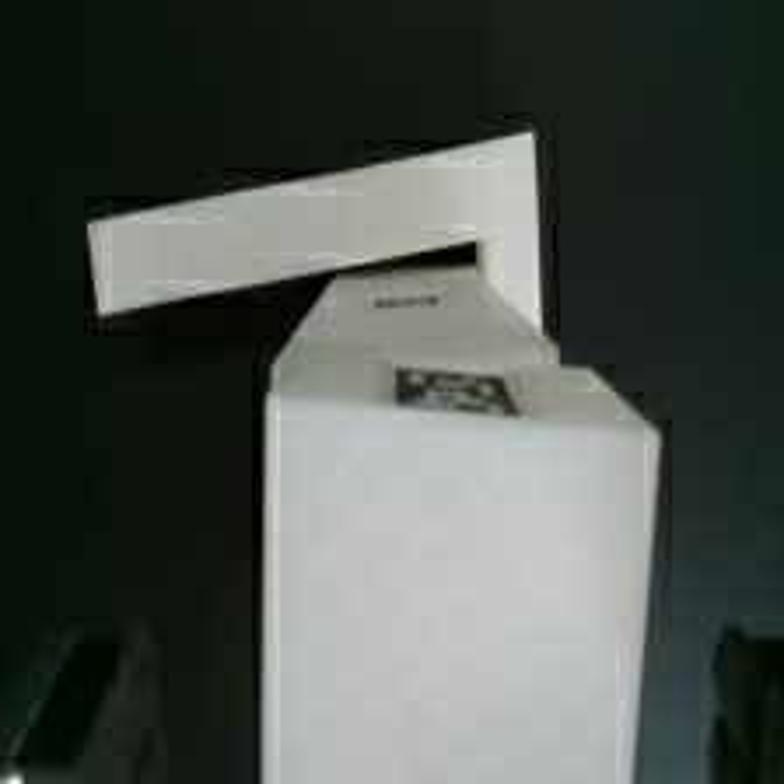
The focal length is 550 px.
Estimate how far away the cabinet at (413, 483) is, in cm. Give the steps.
Physical size ≈ 5.9 cm
Endpoints: (263, 537), (630, 408)
Size in the image = √((630 - 263)² + (537 - 408)²) = 389 px
Depth = focal length · physical size / size in the image = 550 · 5.9 / 389 = 8.3 cm
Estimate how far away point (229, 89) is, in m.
0.23
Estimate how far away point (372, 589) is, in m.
0.09
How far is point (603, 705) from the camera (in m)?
0.09
